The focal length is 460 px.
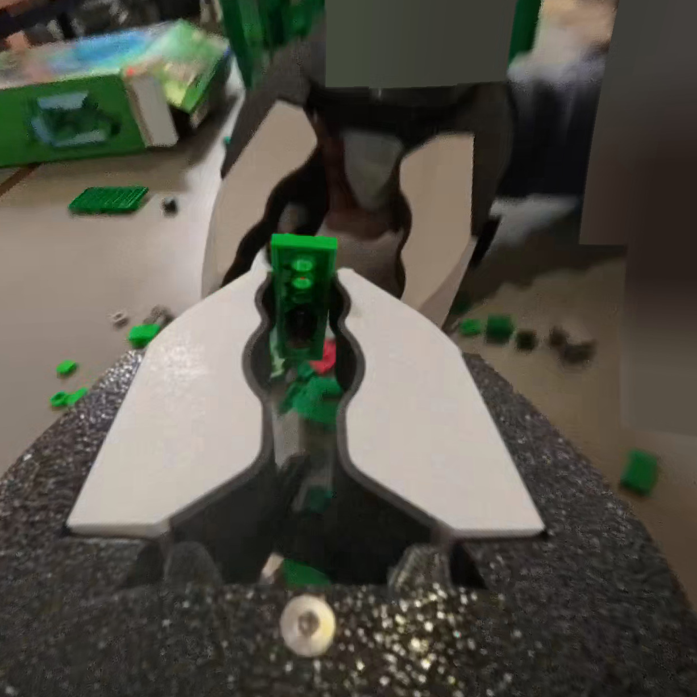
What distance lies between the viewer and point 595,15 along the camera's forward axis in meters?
2.544

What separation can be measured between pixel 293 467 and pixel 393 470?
122mm

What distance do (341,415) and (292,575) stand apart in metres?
0.106

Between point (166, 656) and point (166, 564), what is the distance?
0.47 inches

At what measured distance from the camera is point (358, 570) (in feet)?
0.527

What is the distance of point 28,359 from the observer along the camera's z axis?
24.7 cm

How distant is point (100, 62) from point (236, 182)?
0.401 meters

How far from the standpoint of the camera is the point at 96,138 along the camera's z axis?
1.400 ft

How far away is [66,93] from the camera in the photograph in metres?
0.395

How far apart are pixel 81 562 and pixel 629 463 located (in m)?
0.187

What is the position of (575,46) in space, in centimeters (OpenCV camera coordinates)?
(26.4, -36.0, 54.0)

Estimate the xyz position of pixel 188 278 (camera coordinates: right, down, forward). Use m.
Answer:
(-0.107, -0.047, 0.289)

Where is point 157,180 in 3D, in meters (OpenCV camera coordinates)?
(-0.178, -0.156, 0.393)

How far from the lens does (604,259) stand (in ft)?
0.885

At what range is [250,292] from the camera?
111 mm

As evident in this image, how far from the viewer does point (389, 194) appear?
209 mm

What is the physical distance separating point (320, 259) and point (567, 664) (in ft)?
0.292

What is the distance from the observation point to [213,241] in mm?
165
